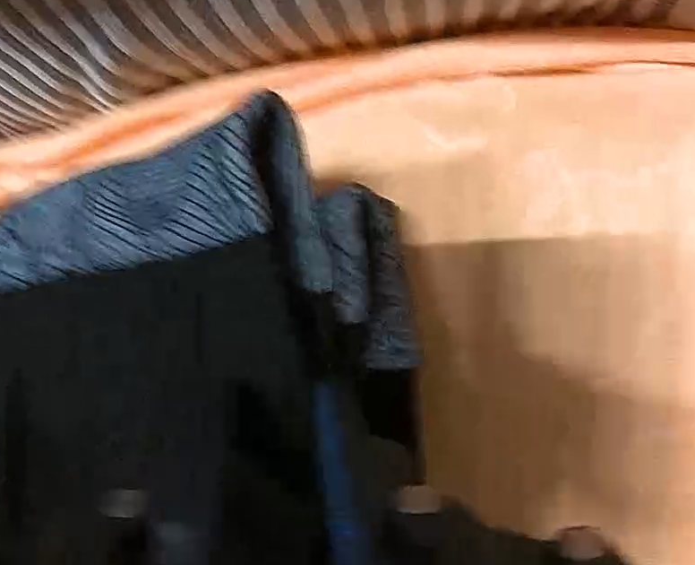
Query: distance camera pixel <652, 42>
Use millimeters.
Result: 162
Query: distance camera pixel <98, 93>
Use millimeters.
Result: 209
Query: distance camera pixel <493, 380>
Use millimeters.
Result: 172
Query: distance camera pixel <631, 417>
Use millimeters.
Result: 156
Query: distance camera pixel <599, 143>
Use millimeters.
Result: 171
